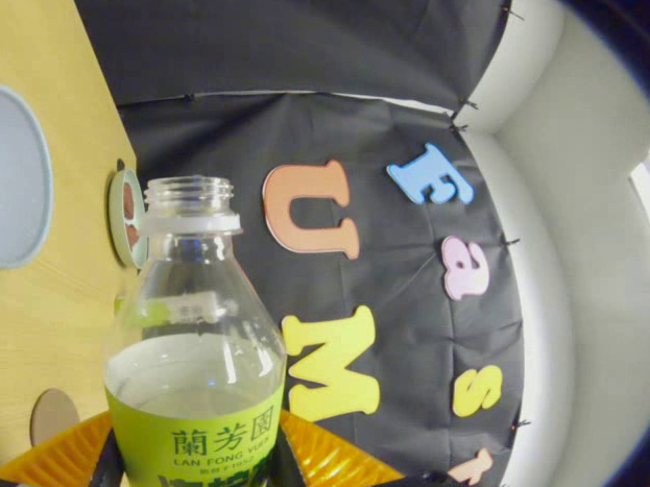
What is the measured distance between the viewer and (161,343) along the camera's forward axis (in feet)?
0.28

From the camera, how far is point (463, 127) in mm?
1475

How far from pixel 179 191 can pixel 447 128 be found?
5.107 feet

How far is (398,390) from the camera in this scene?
0.89 m

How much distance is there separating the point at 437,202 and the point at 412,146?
10.38 inches

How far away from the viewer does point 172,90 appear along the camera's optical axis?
0.85 metres

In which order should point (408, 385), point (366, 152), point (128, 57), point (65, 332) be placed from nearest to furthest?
point (65, 332) < point (128, 57) < point (408, 385) < point (366, 152)

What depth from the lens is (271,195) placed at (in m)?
0.92

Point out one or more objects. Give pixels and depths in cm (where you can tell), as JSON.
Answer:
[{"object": "black cloth wall", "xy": [274, 29], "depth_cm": 79.0}, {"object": "small round patterned coaster", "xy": [126, 219]}, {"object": "small brown round disc", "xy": [53, 415]}, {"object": "clear bottle", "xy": [196, 363]}, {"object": "white wall", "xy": [587, 238]}]

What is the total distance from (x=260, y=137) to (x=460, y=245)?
793 millimetres

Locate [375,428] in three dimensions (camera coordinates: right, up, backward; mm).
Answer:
(194, -576, -822)

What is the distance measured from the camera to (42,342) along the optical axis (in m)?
0.23

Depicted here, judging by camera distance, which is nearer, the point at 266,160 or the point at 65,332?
the point at 65,332

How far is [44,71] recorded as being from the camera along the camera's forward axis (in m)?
0.27

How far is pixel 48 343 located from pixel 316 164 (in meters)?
0.90

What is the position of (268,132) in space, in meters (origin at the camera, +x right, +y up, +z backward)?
(-0.147, 0.386, -0.968)

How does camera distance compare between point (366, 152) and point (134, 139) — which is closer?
point (134, 139)

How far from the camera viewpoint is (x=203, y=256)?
0.10m
